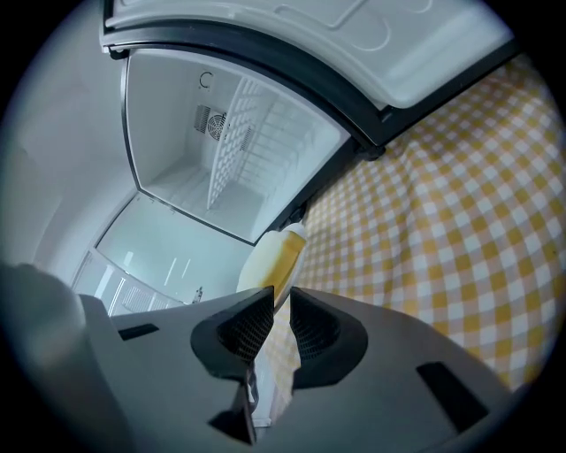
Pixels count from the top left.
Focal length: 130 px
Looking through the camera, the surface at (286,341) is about 16.7 centimeters away.
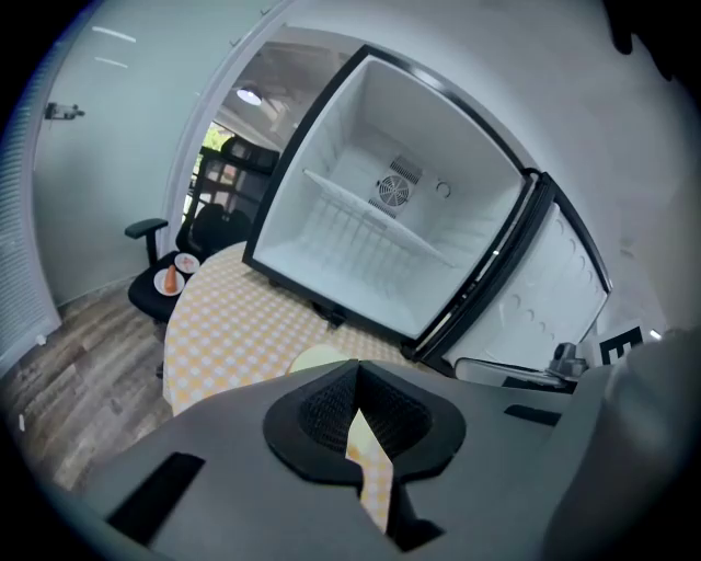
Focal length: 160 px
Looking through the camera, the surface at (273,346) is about 21.8 centimeters away.
